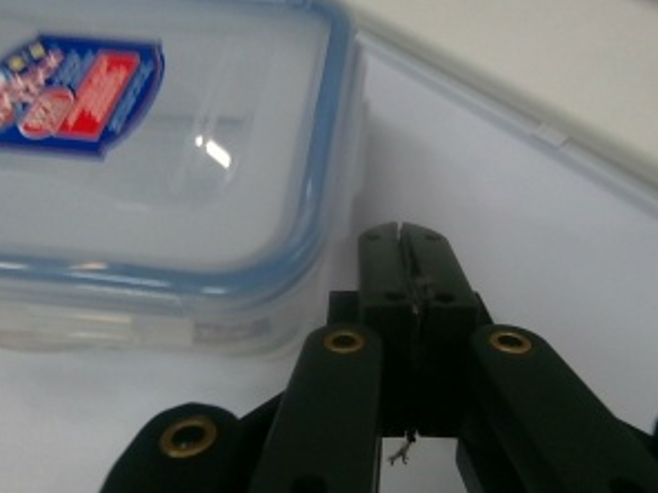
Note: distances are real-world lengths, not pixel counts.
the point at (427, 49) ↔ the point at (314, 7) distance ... 65 millimetres.
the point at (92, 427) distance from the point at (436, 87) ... 152 millimetres.
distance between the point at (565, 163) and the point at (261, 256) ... 116 millimetres.
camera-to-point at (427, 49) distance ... 171 millimetres.
